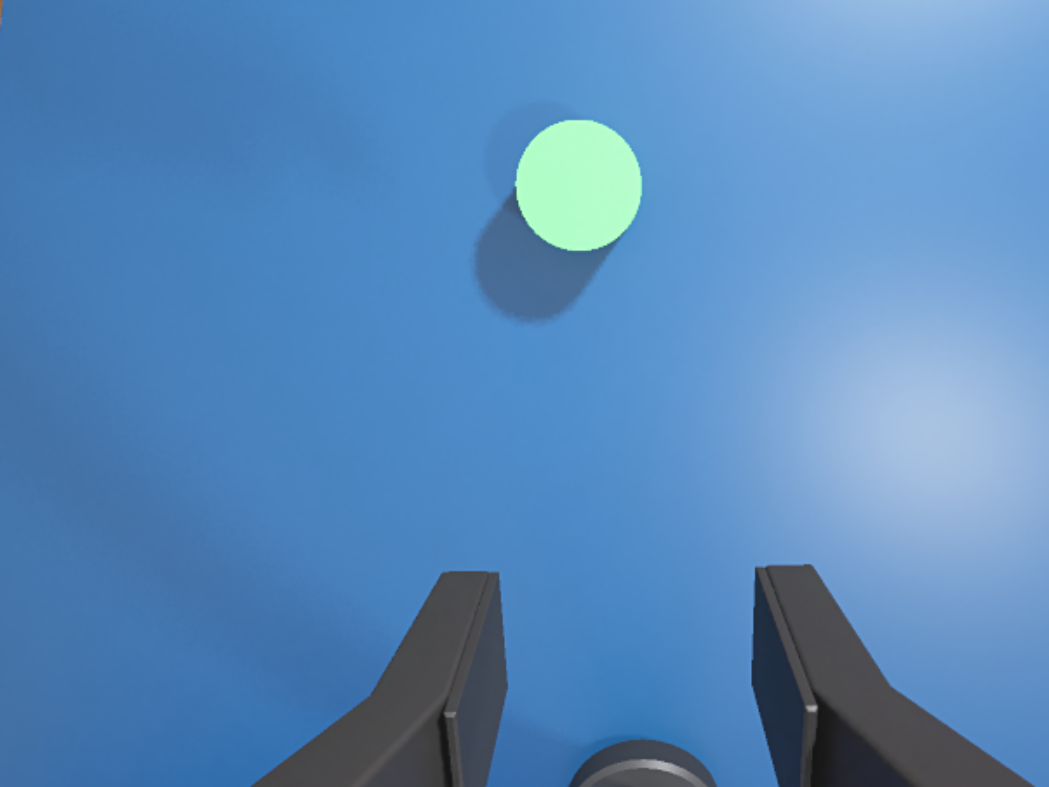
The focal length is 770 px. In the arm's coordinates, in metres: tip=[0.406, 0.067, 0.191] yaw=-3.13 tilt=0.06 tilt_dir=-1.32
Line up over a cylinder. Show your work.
Cylinder: at (578, 185)
Spot straight below the gripper: (630, 353)
Offset right in the picture: about -0.020 m
Offset up in the picture: about 0.078 m
Picture right, in the arm's axes = (cos(yaw), sin(yaw)) = (cos(-3.13), sin(-3.13)) = (-1.000, -0.012)
Picture up, in the arm's axes = (-sin(yaw), cos(yaw)) = (0.012, -1.000)
Move = offset right * picture right + offset up * picture up = -0.020 * (-1.000, -0.012) + 0.078 * (0.012, -1.000) = (0.021, -0.078) m
Goal = tip + move = (0.406, 0.067) + (0.021, -0.078) = (0.427, -0.011) m
Length of the move = sqrt(0.021^2 + (-0.078)^2) = 0.081 m
Lined up already (within 0.02 m)? 0.081 >= 0.02, so no
